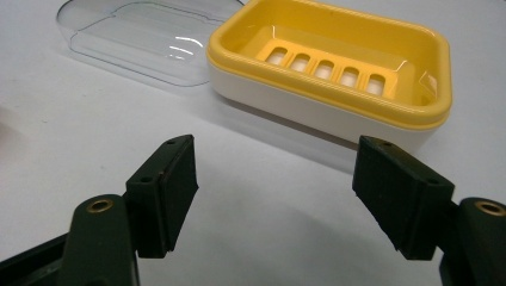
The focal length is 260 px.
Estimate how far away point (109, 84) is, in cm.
17.4
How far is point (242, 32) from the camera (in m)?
0.170
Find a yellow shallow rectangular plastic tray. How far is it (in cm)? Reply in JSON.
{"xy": [312, 60], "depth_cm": 18.4}
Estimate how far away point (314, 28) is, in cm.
18.6
